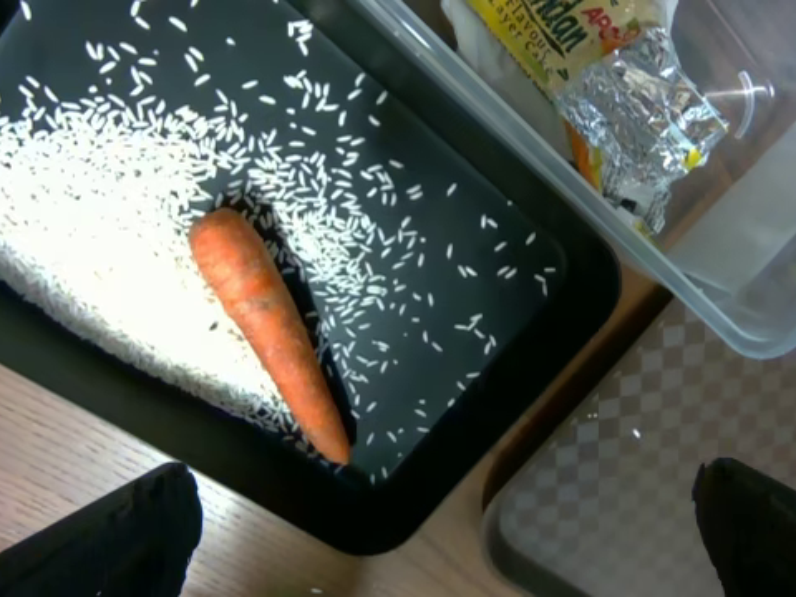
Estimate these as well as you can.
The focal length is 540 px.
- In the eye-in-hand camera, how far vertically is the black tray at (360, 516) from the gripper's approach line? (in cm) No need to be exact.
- down: 15 centimeters
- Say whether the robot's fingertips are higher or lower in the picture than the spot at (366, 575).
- higher
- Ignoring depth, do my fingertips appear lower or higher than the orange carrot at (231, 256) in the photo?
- lower
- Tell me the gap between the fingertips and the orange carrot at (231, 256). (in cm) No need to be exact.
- ~16 centimeters
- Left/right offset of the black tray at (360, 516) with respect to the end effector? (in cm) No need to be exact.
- left: 4 centimeters
